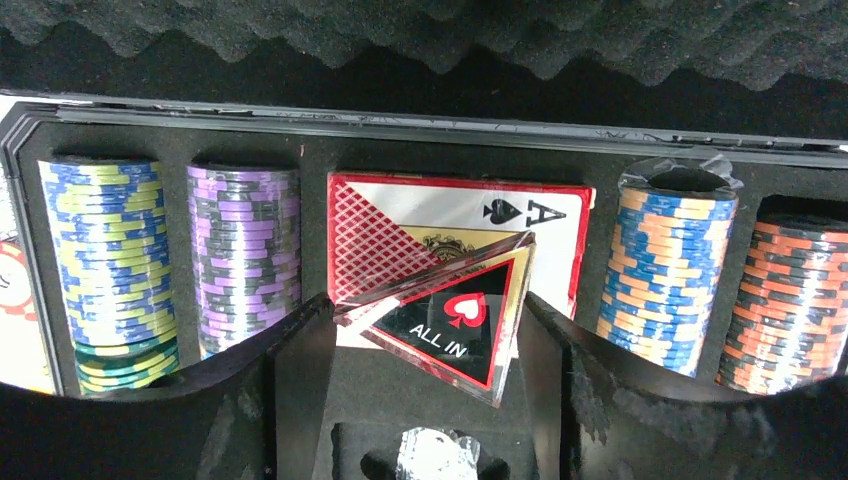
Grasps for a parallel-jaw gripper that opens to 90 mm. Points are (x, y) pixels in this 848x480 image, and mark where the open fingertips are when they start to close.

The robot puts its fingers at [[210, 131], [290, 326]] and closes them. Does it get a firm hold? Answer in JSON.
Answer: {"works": true}

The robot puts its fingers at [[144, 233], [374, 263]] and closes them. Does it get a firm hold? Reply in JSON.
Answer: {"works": false, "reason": "blocked"}

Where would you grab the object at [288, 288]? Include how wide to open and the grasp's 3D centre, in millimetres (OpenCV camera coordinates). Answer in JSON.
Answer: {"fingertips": [[237, 133], [244, 360]], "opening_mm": 88, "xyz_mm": [-69, 4, 158]}

